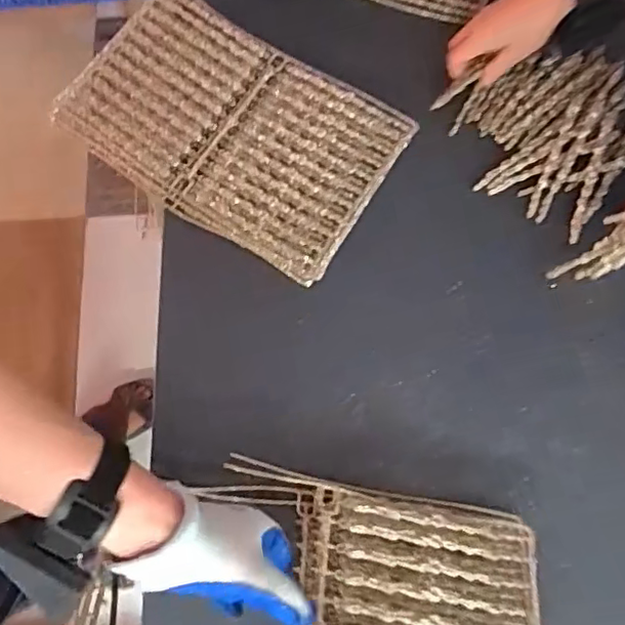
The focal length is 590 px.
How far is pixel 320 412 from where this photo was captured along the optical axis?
604mm

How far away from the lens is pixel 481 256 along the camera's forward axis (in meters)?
0.656

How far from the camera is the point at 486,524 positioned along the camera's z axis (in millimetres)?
574

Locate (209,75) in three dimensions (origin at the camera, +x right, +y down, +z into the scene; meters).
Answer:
(-0.120, -0.276, 0.642)

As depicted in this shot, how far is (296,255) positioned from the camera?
619 mm

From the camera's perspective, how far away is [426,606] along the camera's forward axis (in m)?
0.532

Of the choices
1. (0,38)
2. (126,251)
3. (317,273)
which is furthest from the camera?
(0,38)

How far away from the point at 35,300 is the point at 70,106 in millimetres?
985

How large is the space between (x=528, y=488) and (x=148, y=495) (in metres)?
0.394

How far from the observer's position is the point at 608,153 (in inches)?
26.27

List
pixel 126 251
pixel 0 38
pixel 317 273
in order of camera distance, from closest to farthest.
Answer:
pixel 317 273 → pixel 126 251 → pixel 0 38

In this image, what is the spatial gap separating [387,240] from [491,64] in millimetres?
240

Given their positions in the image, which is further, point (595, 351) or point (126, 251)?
point (126, 251)

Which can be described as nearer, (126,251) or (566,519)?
(566,519)

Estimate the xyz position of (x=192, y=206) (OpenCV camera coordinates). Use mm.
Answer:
(-131, -117, 614)

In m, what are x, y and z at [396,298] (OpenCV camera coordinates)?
(0.085, -0.020, 0.641)

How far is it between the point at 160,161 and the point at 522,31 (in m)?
0.413

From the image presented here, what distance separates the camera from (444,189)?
0.665m

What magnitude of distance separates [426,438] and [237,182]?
321mm

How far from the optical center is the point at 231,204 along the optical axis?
61.4 centimetres

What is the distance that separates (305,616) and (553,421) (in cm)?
32.9

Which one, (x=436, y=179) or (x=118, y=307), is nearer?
(x=436, y=179)

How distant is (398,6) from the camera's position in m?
0.716
